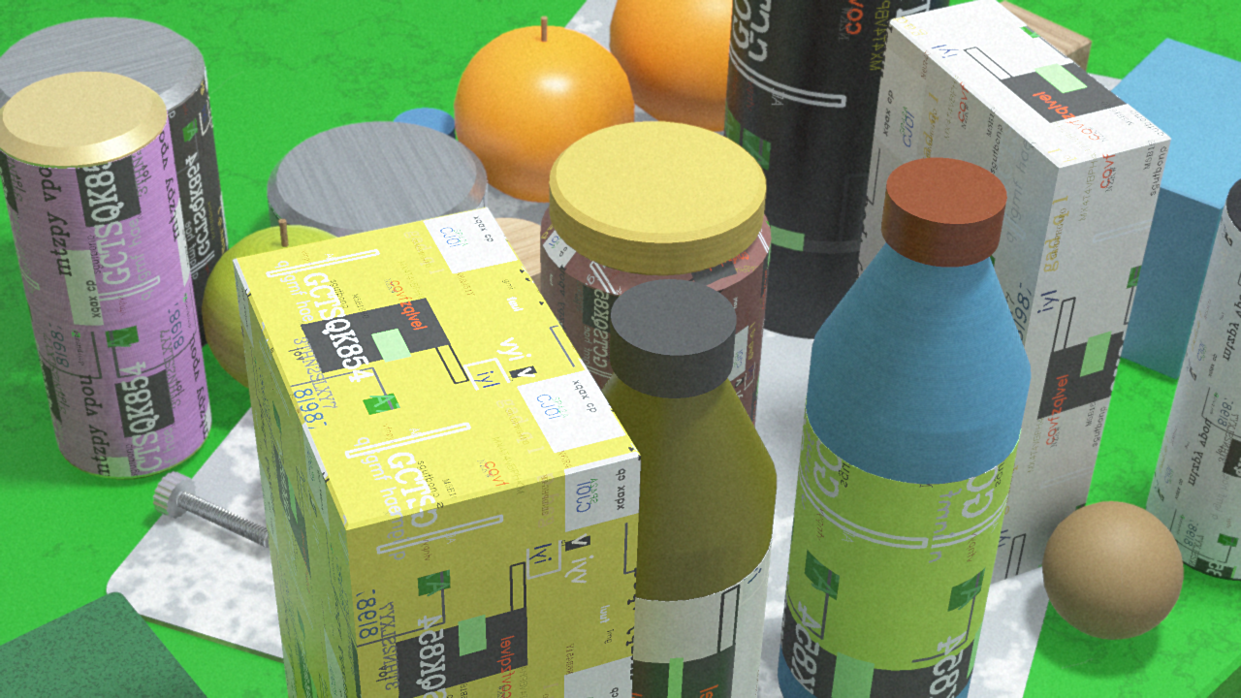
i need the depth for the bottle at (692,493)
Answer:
Approximately 18 in
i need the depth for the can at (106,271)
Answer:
Approximately 24 in
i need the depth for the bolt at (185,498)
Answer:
Approximately 25 in
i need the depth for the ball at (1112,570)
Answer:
Approximately 23 in
